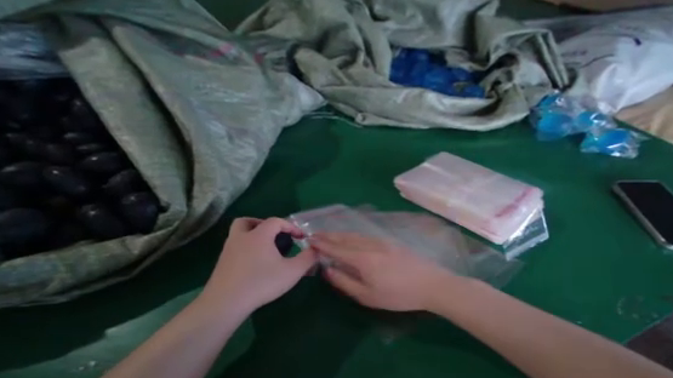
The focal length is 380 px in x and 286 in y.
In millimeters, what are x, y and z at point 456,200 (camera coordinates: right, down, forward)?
(143, 16, 447)

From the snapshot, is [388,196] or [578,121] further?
[578,121]

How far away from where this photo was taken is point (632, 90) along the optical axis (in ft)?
3.058

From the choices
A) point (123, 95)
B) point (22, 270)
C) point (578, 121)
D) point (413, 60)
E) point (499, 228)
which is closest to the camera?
point (22, 270)

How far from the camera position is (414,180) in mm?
487

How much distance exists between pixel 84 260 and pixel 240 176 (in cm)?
22.1

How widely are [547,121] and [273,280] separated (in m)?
0.639

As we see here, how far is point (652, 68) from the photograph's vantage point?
92.8 centimetres

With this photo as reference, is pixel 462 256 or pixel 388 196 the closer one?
pixel 462 256

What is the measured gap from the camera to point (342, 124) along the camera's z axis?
71.4 centimetres

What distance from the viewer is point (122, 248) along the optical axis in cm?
38.1

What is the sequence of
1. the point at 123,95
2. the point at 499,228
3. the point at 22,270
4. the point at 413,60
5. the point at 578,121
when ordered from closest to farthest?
the point at 22,270
the point at 499,228
the point at 123,95
the point at 578,121
the point at 413,60

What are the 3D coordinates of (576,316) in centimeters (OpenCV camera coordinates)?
(24.9, 16.8, 33.4)

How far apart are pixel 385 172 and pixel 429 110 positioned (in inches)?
6.88

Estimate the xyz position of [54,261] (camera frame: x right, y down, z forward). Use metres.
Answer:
(-0.247, 0.087, 0.360)

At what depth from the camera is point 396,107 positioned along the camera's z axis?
68.3 cm

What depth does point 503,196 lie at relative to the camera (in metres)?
0.447

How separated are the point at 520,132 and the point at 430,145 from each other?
7.33 inches

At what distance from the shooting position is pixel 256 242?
1.148ft

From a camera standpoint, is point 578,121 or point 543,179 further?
point 578,121

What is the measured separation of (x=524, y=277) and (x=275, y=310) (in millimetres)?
279

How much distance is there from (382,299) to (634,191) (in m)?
0.466

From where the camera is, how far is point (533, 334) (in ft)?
0.812
